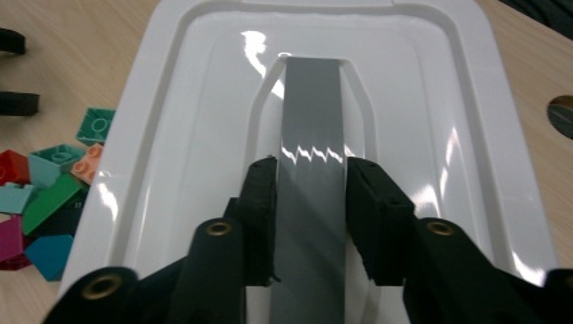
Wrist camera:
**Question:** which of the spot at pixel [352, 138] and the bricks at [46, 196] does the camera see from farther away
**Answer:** bricks at [46, 196]

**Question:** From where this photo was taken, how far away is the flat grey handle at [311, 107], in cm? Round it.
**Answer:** 13

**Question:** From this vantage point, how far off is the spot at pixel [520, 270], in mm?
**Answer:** 94

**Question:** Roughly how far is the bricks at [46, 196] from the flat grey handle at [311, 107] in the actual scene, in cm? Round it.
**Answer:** 22

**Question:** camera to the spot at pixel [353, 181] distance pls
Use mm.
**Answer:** 95

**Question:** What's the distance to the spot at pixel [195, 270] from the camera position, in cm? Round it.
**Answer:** 6

